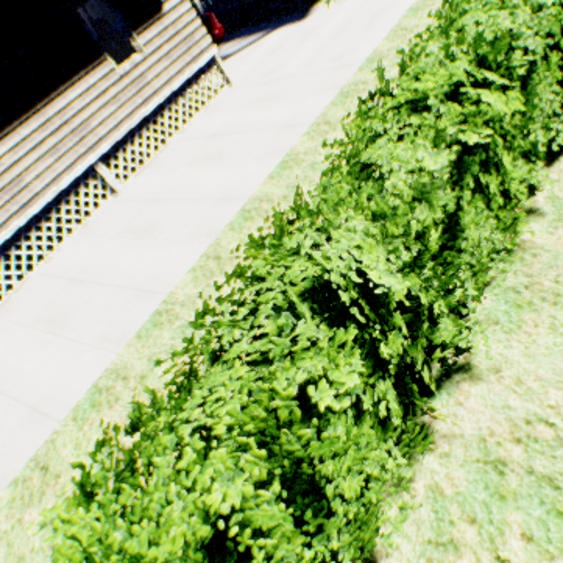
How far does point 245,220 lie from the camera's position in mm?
9473

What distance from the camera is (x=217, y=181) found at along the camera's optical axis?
1132 centimetres

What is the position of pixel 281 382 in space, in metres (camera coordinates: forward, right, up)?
(3.12, 0.02, -0.64)

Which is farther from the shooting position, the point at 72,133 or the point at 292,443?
the point at 72,133

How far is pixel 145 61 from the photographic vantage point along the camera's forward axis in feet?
45.4

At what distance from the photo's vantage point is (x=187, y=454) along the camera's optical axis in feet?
9.29

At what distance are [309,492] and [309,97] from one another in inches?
416

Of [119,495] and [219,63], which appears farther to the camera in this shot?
[219,63]

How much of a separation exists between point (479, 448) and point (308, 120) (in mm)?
8785

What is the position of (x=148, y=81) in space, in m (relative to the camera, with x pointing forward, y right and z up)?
(13.93, -3.23, 5.06)

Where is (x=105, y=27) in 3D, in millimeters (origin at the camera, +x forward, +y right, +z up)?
(17088, -5205, 7753)

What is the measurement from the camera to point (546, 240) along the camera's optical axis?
5.50 m

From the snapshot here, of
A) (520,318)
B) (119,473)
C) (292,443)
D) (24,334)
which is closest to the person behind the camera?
(292,443)

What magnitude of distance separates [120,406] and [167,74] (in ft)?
32.7

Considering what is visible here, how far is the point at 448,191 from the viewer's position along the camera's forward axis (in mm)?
3830

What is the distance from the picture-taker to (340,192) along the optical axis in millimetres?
4412

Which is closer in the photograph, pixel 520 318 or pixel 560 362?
pixel 560 362

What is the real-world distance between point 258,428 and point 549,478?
2.59 meters

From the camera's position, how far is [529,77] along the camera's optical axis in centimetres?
580

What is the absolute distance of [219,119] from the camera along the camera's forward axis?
46.7 ft

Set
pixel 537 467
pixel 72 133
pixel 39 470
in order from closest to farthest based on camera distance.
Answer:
pixel 537 467 → pixel 39 470 → pixel 72 133

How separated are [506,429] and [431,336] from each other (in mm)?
1106

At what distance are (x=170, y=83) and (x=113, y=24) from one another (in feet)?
13.3
